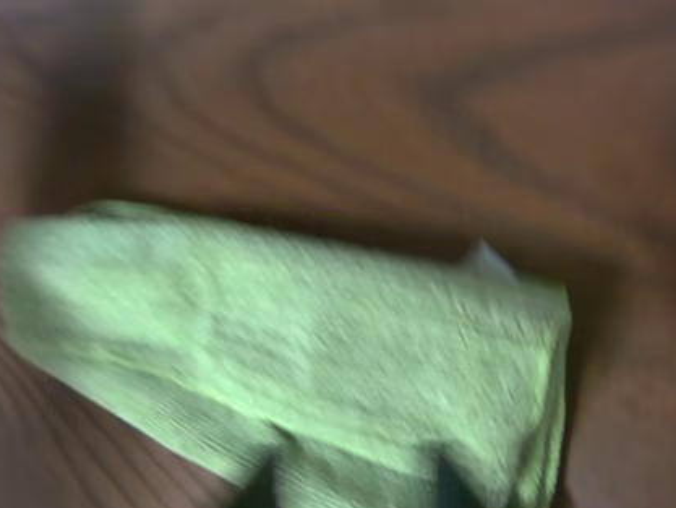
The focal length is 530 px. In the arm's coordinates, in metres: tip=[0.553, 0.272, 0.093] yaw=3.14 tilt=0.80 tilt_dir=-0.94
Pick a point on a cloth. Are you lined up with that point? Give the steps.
Cloth: pixel (258, 340)
Going straight down, the gripper lands at: (475, 447)
Gap right in the image ≈ -0.083 m
Gap up in the image ≈ 0.036 m
Image right, in the arm's axes = (cos(yaw), sin(yaw)) = (cos(3.14), sin(3.14)) = (-1.000, 0.002)
Image up, in the arm's axes = (-sin(yaw), cos(yaw)) = (-0.002, -1.000)
Move = gap right * image right + gap up * image up = -0.083 * (-1.000, 0.002) + 0.036 * (-0.002, -1.000) = (0.083, -0.036) m
New position = tip + move = (0.553, 0.272) + (0.083, -0.036) = (0.636, 0.236) m
Length of the move = sqrt(0.083^2 + (-0.036)^2) = 0.090 m
Lined up (within 0.02 m)? 0.090 >= 0.02, so no
